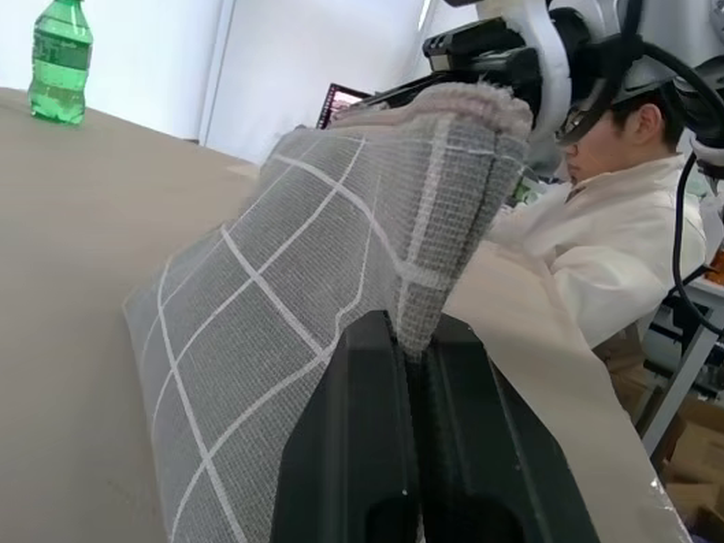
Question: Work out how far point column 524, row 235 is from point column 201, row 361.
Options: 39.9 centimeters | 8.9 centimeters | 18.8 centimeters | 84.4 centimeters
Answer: 84.4 centimeters

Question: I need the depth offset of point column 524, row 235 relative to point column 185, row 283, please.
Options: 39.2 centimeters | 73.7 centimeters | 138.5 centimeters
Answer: 73.7 centimeters

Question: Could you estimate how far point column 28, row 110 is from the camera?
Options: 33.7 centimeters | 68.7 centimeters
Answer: 68.7 centimeters

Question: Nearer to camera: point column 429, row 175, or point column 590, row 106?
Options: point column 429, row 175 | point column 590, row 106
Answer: point column 429, row 175

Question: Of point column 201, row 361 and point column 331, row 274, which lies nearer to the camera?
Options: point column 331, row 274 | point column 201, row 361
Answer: point column 331, row 274

